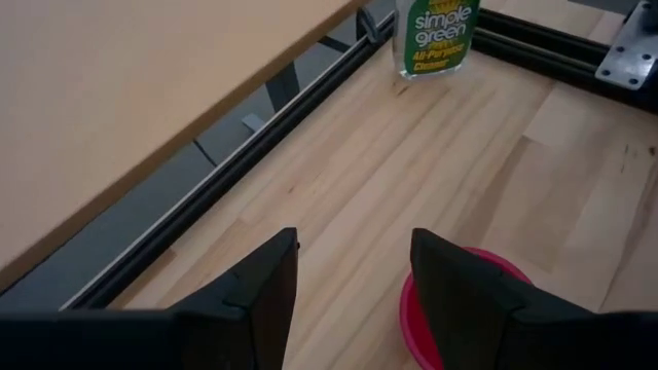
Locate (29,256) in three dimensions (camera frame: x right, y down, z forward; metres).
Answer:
(-0.337, 0.076, 0.367)

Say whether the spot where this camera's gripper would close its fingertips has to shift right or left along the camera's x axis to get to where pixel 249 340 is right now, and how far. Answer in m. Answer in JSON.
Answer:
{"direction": "left", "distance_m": 0.025}

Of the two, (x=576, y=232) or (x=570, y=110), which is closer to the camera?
(x=576, y=232)

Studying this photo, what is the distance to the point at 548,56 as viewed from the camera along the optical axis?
46.8cm

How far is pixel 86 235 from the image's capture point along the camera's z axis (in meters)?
0.403

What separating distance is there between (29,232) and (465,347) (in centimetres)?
48.2

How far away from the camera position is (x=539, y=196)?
373 mm

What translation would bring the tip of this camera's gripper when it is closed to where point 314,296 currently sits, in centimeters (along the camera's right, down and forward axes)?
(-2.8, 9.2, 23.2)

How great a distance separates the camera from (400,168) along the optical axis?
414 millimetres

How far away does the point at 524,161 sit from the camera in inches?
15.71

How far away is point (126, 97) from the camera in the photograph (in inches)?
19.16

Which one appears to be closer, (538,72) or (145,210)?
(145,210)

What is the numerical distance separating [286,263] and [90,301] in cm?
37.8

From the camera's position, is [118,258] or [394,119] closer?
[118,258]

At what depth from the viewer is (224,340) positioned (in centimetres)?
4.7

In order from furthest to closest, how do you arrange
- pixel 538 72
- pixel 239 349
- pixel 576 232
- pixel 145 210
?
1. pixel 538 72
2. pixel 145 210
3. pixel 576 232
4. pixel 239 349

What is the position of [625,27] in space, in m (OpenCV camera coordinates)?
(0.418, -0.230, 0.470)

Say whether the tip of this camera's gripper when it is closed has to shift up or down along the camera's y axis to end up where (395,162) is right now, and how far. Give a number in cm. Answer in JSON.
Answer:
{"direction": "up", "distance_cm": 5.1}

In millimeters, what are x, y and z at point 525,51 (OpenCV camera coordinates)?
(282, -199, 479)

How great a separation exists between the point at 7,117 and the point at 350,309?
57.1 centimetres

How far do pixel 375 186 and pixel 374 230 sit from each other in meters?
0.058

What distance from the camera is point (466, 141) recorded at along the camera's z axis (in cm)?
42.5

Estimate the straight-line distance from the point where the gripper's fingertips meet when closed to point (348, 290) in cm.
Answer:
24.7

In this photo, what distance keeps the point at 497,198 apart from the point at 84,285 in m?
0.475

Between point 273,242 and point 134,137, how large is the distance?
0.434m

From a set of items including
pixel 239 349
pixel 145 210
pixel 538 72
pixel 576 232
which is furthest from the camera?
pixel 538 72

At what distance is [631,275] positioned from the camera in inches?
12.53
